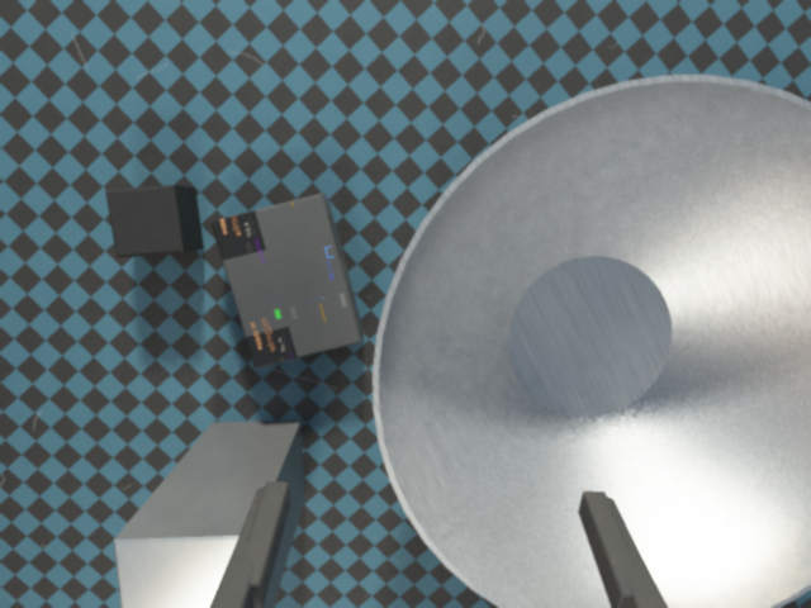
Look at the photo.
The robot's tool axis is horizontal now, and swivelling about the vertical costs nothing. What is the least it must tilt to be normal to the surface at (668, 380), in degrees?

54

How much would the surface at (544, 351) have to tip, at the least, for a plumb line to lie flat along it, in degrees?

90

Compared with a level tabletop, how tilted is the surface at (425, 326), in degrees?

48

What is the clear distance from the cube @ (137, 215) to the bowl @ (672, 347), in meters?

0.09

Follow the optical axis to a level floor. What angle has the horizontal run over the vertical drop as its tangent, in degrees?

10

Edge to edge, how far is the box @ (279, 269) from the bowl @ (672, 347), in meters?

0.03

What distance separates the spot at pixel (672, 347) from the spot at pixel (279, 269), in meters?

0.19

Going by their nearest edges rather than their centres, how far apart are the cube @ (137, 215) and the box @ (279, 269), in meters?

0.01

